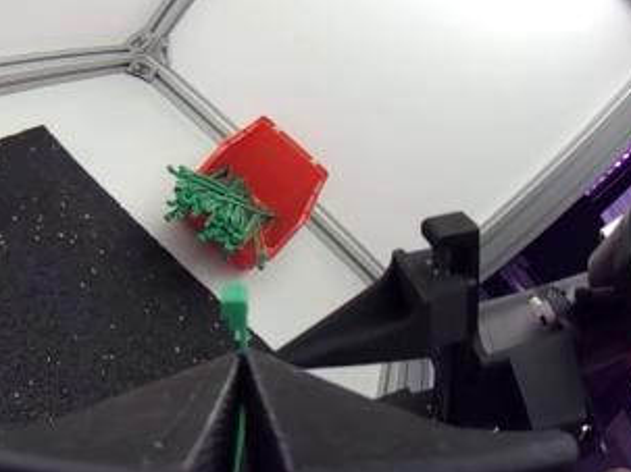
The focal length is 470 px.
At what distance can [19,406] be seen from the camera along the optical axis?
288mm

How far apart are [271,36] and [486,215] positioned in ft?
1.667

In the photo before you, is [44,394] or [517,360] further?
[44,394]

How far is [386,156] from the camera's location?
0.843 metres

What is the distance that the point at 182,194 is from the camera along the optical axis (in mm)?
478

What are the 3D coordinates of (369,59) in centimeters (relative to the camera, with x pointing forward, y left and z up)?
(78.1, -10.1, 30.6)

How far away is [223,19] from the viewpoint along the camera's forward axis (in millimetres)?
798

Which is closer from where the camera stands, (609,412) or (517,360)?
(517,360)

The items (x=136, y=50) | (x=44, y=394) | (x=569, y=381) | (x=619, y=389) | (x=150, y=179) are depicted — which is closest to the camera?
(x=569, y=381)

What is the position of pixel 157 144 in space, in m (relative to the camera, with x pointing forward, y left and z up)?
(0.702, 0.246, 0.145)

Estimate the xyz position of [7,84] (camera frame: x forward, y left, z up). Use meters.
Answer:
(0.503, 0.399, 0.206)

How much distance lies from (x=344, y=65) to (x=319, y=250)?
13.15 inches

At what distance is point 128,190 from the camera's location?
576mm

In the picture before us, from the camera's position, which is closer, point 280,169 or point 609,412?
point 280,169

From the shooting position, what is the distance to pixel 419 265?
209 mm

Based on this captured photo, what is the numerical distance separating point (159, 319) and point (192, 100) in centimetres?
51.4

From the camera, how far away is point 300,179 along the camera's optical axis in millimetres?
757

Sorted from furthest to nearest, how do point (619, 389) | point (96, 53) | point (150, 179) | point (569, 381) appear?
point (619, 389) → point (96, 53) → point (150, 179) → point (569, 381)

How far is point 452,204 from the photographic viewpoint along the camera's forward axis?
85.0 centimetres

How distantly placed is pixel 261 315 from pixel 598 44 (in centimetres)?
72.8

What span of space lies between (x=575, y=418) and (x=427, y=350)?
0.245 ft

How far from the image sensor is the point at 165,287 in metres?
0.497

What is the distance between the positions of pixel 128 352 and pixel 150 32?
642mm
